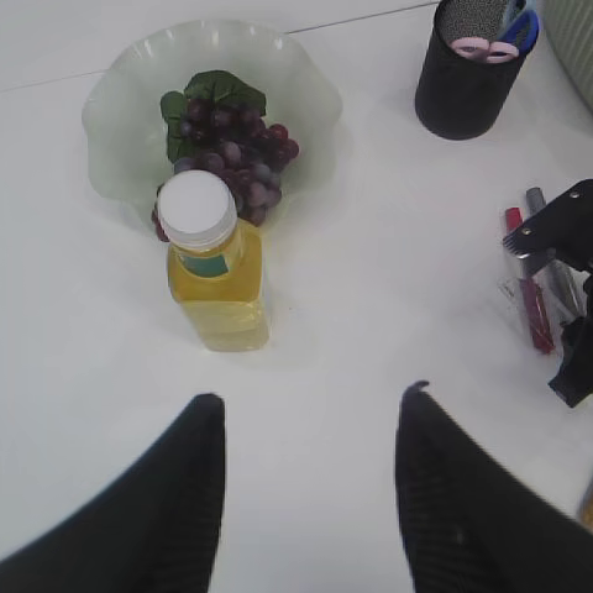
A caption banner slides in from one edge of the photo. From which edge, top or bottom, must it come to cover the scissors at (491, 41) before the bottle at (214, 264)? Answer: Top.
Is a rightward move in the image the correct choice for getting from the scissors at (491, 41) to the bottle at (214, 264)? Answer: No.
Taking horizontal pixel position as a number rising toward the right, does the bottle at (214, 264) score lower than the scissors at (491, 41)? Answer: Yes.
